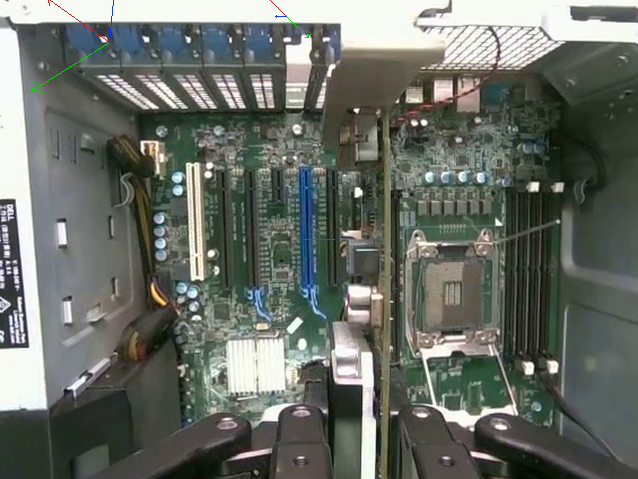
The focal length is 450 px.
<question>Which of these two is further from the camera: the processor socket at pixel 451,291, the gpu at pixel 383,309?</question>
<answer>the processor socket</answer>
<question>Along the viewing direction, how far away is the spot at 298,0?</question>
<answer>about 7.3 inches</answer>
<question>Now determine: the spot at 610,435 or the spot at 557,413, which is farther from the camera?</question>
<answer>the spot at 557,413</answer>
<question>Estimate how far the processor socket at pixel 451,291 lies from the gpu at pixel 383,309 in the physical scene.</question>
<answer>about 9.3 inches</answer>
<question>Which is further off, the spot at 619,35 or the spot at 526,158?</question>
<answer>the spot at 526,158</answer>
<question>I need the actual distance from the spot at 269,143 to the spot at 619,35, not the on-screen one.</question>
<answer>about 8.8 inches</answer>
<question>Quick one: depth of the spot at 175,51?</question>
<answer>about 8.5 inches</answer>
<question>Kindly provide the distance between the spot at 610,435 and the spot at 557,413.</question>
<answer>about 2.3 inches</answer>
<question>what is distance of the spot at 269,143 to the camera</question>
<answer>about 13.3 inches</answer>
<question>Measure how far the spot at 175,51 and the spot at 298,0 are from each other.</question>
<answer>about 2.7 inches</answer>
